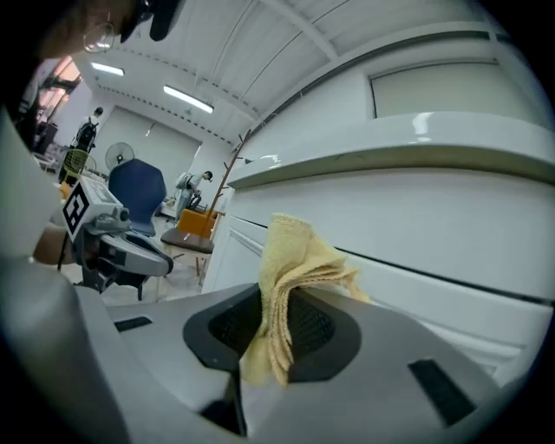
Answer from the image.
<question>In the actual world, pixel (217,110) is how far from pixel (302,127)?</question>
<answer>Straight line: 2.62 metres.</answer>
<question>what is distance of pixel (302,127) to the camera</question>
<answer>It's roughly 1.23 metres from the lens.</answer>
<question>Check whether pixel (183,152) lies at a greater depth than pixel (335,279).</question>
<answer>yes</answer>
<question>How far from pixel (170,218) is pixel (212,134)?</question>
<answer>Estimated: 2.78 metres.</answer>
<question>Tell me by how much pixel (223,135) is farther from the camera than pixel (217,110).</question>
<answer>0.93 metres.</answer>
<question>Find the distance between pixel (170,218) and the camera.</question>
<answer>It's about 3.18 metres away.</answer>
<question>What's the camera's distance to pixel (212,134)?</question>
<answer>Somewhere near 3.33 metres.</answer>
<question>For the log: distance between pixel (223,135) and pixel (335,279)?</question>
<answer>About 4.46 metres apart.</answer>
